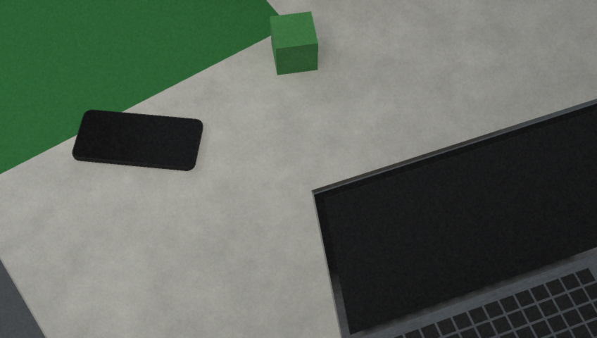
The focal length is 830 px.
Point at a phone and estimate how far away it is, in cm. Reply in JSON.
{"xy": [138, 140], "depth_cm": 102.9}
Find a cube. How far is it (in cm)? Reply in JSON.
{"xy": [294, 43], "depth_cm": 104.9}
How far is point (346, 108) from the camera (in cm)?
106.2
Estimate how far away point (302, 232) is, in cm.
97.1
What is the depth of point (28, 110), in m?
1.06
